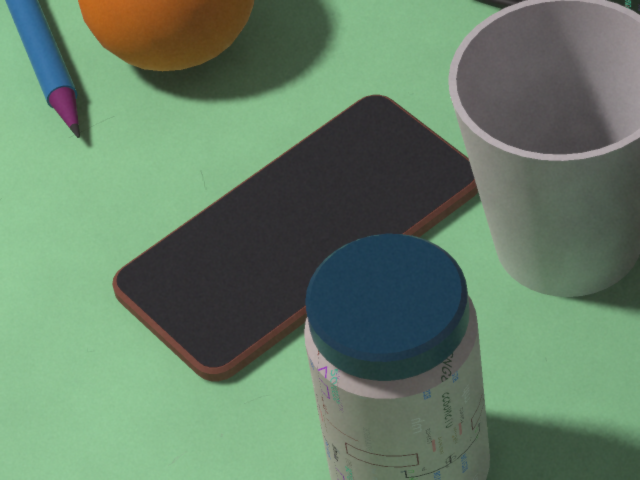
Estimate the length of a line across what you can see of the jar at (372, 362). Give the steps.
Real span ≈ 5.9 cm
Endpoints: (310, 368), (479, 352)
Apparent span = sqrt((479 - 310)^2 + (368 - 352)^2) = 170 px
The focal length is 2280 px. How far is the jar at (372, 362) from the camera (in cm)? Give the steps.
Distance from the camera = focal length * real span / apparent span = 2280 * 5.9 / 170 = 79.1 cm
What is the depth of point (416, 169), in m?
0.955
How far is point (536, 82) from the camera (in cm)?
90.9
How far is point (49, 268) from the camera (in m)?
0.953
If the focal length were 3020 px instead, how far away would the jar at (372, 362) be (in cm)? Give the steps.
Distance from the camera = focal length * real span / apparent span = 3020 * 5.9 / 170 = 104.8 cm
